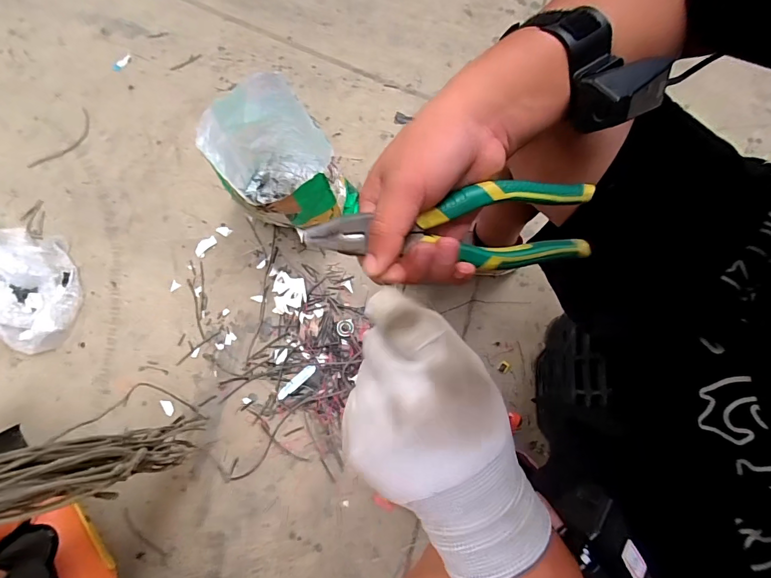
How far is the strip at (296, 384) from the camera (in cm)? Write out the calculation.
Opposite edges: (277, 399), (315, 365)
Actual span across the view ≈ 10.1 cm
Span in pixels = sqrt((315 - 277)^2 + (399 - 365)^2) = 51 px
Focal length ≈ 390 px
Distance = focal length * actual span / span in pixels = 390 * 10.1 / 51 = 77.2 cm
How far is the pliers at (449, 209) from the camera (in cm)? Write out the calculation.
Opposite edges: (301, 242), (588, 244)
Actual span across the view ≈ 19.6 cm
Span in pixels = sqrt((588 - 301)^2 + (244 - 242)^2) = 287 px
Distance = focal length * actual span / span in pixels = 390 * 19.6 / 287 = 26.6 cm
